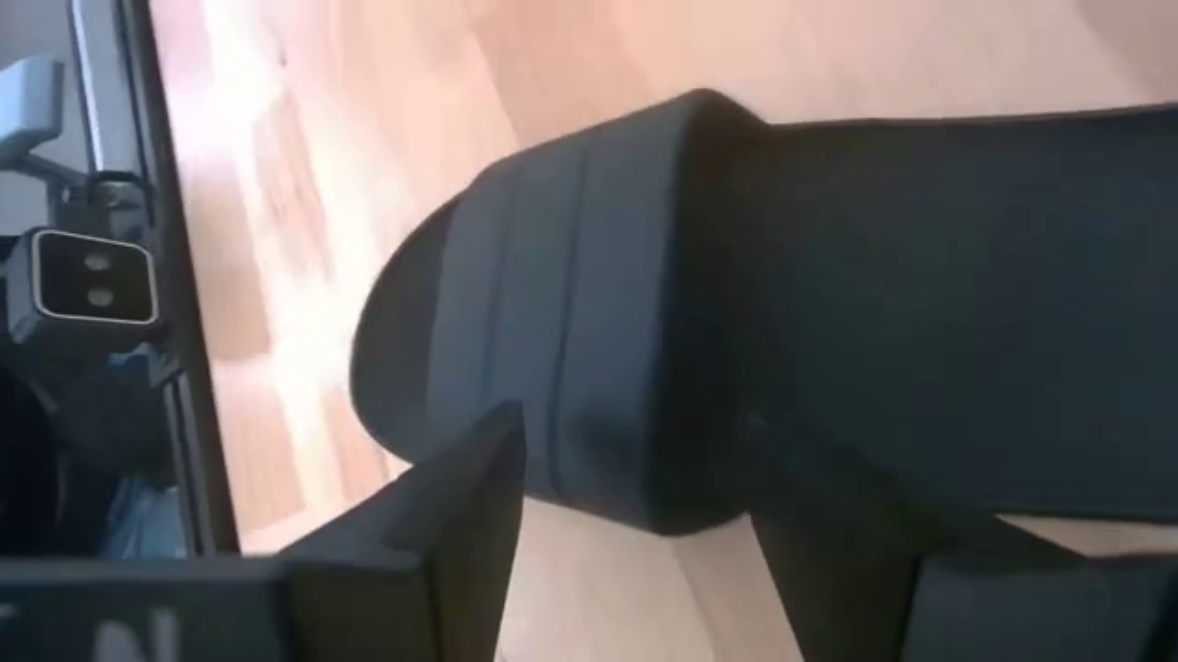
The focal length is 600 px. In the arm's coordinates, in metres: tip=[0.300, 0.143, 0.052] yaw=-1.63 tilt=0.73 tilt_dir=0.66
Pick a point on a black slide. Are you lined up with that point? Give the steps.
Black slide: pixel (886, 282)
Going straight down, the gripper lands at: (643, 431)
Error right in the picture ≈ 0.040 m
Error up in the picture ≈ 0.029 m
Picture right, in the arm's axes = (cos(yaw), sin(yaw)) = (cos(-1.63), sin(-1.63)) = (-0.059, -0.998)
Picture up, in the arm's axes = (-sin(yaw), cos(yaw)) = (0.998, -0.059)
Move = error right · picture right + error up · picture up = 0.040 · (-0.059, -0.998) + 0.029 · (0.998, -0.059) = (0.027, -0.042) m
New position = tip + move = (0.300, 0.143) + (0.027, -0.042) = (0.327, 0.101) m
Distance to move = √(0.027² + (-0.042)²) = 0.050 m
Lined up (within 0.02 m)? 0.050 ≥ 0.02, so no
